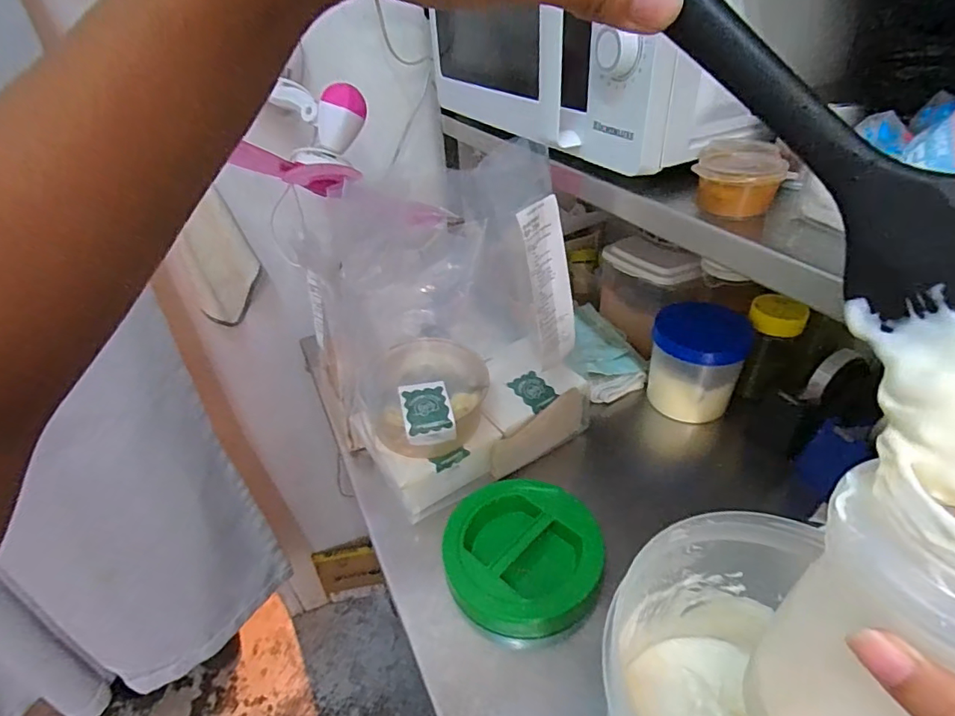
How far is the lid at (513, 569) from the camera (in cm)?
51.8
